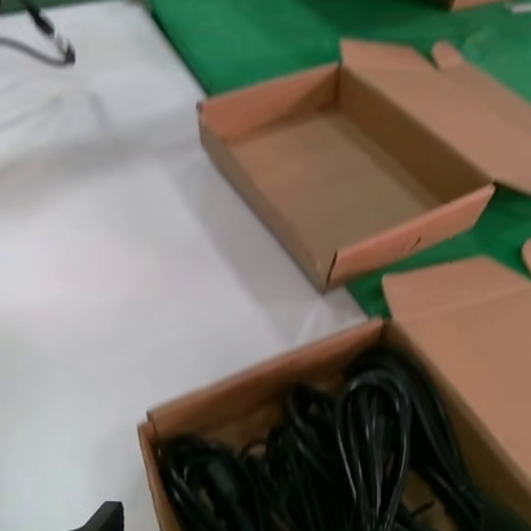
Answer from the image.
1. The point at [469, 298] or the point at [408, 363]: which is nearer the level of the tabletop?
The point at [469, 298]
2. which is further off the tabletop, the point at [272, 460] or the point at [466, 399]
The point at [466, 399]
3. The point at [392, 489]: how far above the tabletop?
6.6 cm
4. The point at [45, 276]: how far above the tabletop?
0.0 cm
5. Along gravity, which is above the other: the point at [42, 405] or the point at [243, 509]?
The point at [243, 509]
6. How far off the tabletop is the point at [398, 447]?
6.0 cm
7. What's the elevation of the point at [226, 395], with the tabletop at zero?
4.3 cm
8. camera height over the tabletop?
34.1 cm
